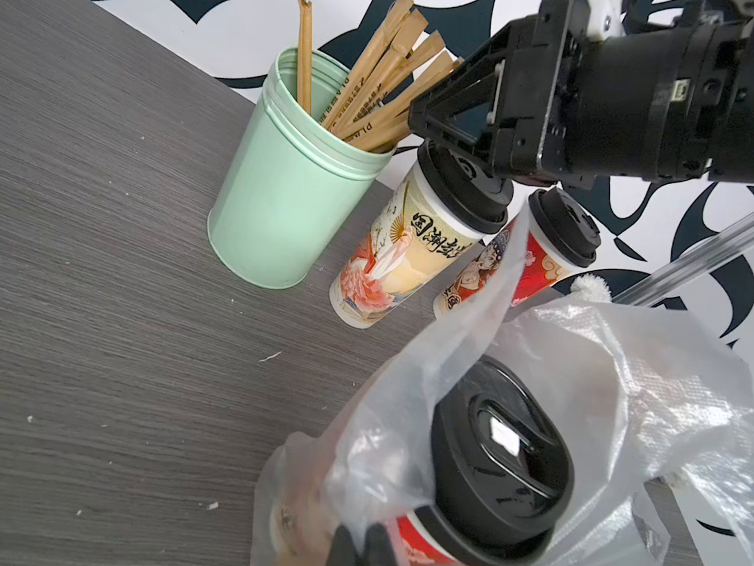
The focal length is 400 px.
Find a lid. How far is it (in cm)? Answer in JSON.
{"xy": [476, 195], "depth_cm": 28.3}
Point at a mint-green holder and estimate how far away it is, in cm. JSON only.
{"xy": [296, 182], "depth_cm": 28.3}
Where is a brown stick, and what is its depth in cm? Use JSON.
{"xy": [404, 2], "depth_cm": 28.3}
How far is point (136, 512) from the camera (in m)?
0.232
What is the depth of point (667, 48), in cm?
16.3
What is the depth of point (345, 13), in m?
0.467
